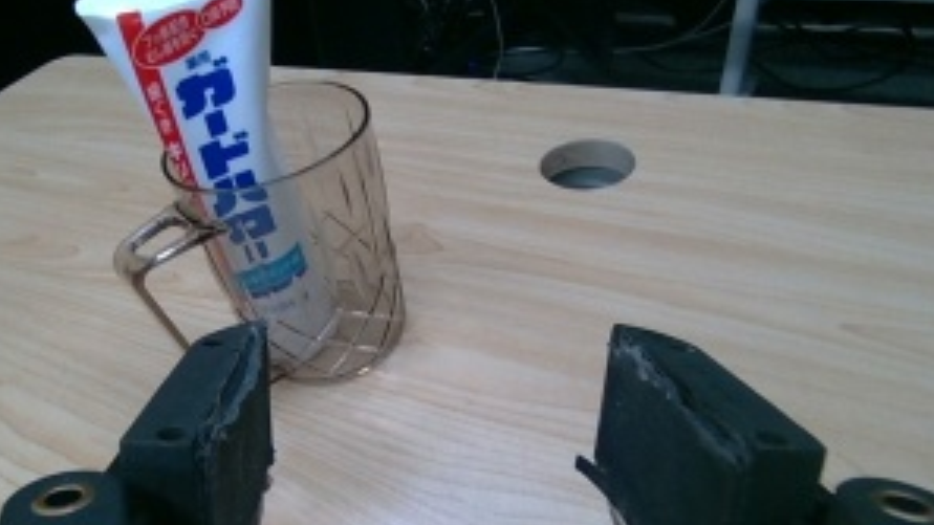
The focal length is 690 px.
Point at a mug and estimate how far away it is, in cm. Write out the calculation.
Pixel: (300, 246)
Opposite edges: (115, 264), (388, 218)
Span in the image = √((388 − 115)² + (264 − 218)²) = 277 px
True span ≈ 9.9 cm
Depth = focal length × true span / span in the image = 690 × 9.9 / 277 = 24.7 cm
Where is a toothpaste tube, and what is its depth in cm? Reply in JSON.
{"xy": [177, 26], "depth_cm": 20.8}
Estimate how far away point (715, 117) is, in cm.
37.6
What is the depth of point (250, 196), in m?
0.221
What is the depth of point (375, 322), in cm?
27.9
